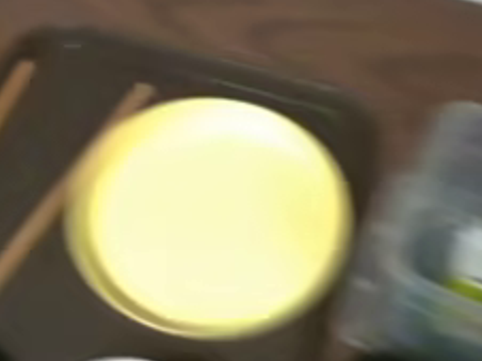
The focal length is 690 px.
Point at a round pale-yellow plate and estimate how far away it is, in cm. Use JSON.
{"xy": [207, 221], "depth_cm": 48.2}
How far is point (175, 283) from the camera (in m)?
0.46
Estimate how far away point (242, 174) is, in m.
0.50
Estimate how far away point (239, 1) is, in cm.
59.9
